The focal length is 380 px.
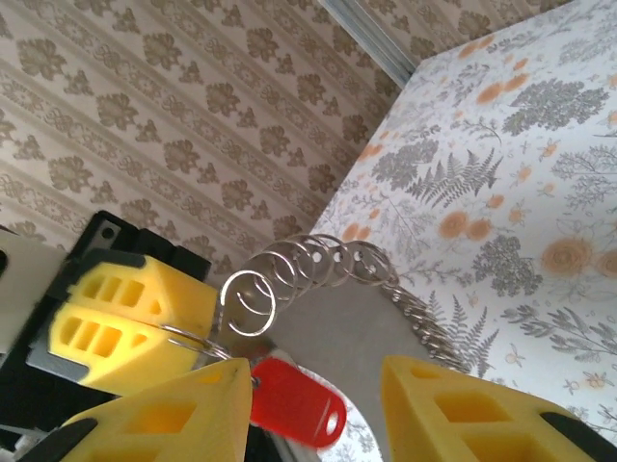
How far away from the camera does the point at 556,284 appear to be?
33.0 cm

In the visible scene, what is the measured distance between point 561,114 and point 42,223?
2.672ft

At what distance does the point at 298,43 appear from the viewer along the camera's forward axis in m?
0.796

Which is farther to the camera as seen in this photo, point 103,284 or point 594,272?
point 594,272

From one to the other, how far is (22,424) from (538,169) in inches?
18.82

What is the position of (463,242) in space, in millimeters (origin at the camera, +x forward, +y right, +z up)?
(443, 179, -13)

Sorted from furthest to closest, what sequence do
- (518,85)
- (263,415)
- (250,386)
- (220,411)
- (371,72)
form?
(371,72), (518,85), (263,415), (250,386), (220,411)

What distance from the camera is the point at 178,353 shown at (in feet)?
0.419

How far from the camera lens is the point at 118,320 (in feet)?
0.448

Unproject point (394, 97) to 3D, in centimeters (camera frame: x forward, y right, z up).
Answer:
(90.8, 20.2, 32.2)

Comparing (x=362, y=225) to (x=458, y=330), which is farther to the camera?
(x=362, y=225)

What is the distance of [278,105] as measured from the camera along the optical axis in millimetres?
800

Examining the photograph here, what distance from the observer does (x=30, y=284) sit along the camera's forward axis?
17.0 centimetres

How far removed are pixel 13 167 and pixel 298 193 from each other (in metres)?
0.526

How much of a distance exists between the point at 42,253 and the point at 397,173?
1.818 ft

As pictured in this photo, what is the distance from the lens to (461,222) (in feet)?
1.522

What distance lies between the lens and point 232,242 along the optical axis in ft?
2.639
